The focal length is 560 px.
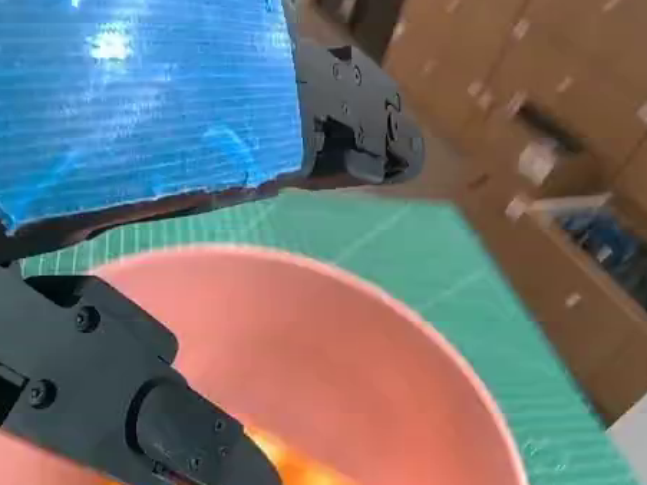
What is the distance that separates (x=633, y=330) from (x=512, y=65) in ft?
3.155

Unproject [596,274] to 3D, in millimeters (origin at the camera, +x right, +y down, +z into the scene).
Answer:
(644, 77, 1337)

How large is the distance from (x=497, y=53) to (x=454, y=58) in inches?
8.02

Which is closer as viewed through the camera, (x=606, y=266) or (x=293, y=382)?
(x=293, y=382)

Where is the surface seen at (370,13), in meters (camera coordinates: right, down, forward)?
(0.217, -1.054, 2.670)

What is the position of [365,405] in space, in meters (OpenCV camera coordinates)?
(0.020, 0.079, 0.268)

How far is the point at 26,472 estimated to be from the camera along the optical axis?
0.593ft

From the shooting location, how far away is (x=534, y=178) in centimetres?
153.4

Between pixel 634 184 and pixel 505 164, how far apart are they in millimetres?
335

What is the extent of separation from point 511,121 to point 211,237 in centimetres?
135.9

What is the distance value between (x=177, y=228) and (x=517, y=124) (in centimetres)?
137.4

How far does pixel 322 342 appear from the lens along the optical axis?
10.74 inches

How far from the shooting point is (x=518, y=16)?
180.7 cm

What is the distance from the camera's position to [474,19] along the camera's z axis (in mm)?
1976

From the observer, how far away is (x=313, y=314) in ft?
0.886

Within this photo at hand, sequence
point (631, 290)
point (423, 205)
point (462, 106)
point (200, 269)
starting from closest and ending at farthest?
point (200, 269) → point (423, 205) → point (631, 290) → point (462, 106)

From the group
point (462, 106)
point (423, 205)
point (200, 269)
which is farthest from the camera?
point (462, 106)

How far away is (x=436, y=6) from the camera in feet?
6.988

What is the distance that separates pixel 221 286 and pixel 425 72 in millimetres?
2091

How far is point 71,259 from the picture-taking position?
0.360 metres

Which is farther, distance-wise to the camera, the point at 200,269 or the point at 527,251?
the point at 527,251

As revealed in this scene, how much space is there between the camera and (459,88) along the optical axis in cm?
203.5

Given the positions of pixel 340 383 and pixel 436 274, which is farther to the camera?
pixel 436 274
